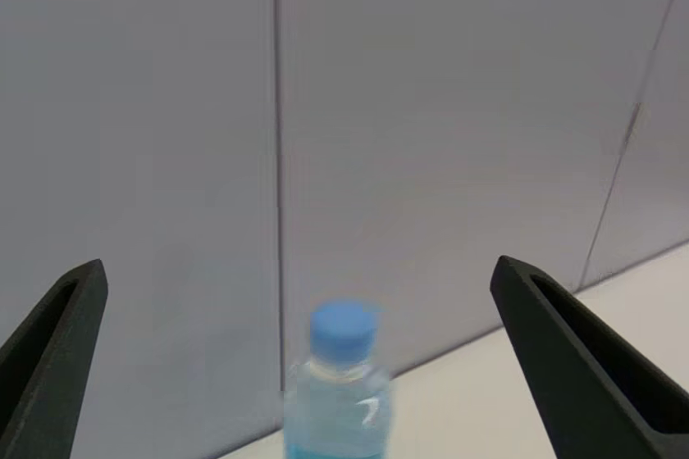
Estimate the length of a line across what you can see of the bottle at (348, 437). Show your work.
Physical size ~ 5.4 cm
Edges: (284, 437), (386, 437)
Size in the image = 386 - 284 = 102 px
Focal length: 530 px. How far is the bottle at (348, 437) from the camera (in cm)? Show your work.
Depth = focal length * physical size / size in the image = 530 * 5.4 / 102 = 28.1 cm
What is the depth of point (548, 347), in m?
0.101
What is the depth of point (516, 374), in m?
0.491
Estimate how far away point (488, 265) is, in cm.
50.1
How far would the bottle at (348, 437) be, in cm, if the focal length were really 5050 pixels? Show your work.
Depth = focal length * physical size / size in the image = 5050 * 5.4 / 102 = 267.4 cm
